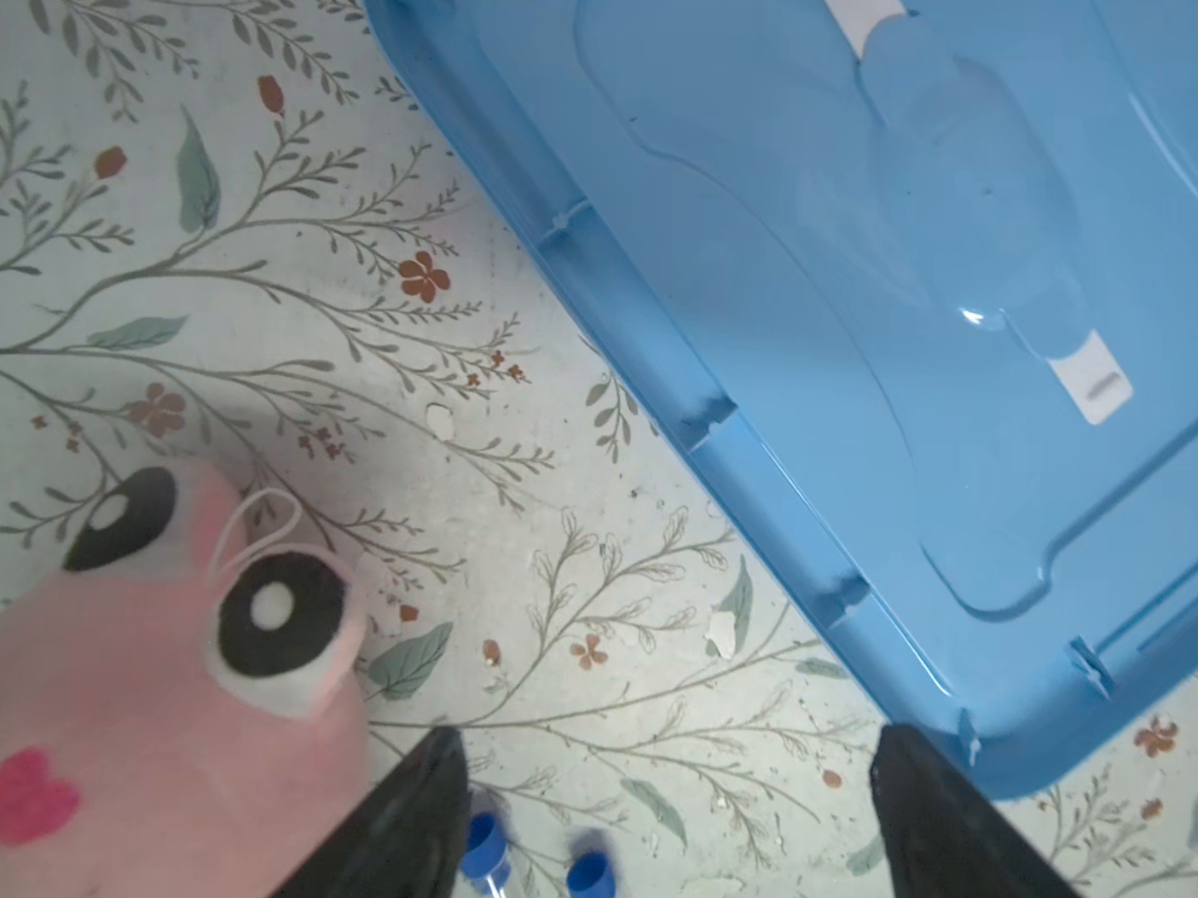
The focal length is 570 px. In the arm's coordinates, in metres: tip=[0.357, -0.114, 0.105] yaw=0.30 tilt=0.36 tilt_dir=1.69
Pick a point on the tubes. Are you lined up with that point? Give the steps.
Tubes: at (489, 847)
Where the gripper would land: (652, 557)
Gap right in the image ≈ -0.055 m
Gap up in the image ≈ -0.090 m
Image right, in the arm's axes = (cos(yaw), sin(yaw)) = (cos(0.30), sin(0.30)) = (0.955, 0.296)
Image up, in the arm's axes = (-sin(yaw), cos(yaw)) = (-0.296, 0.955)
Move = gap right * image right + gap up * image up = -0.055 * (0.955, 0.296) + (-0.090) * (-0.296, 0.955) = (-0.026, -0.102) m
New position = tip + move = (0.357, -0.114) + (-0.026, -0.102) = (0.331, -0.216) m
Distance to move = sqrt((-0.026)^2 + (-0.102)^2) = 0.105 m
Lined up (within 0.02 m)? 0.105 >= 0.02, so no
